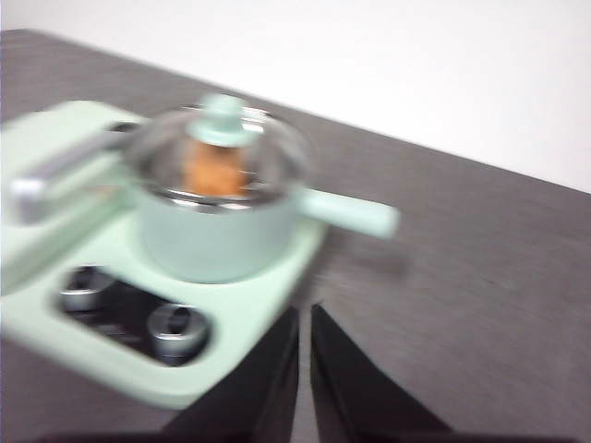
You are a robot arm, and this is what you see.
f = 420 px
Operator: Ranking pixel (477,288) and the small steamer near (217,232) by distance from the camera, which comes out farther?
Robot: pixel (477,288)
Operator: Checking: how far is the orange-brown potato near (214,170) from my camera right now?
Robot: 13.8 inches
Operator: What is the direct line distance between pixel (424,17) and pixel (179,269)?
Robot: 20.2 inches
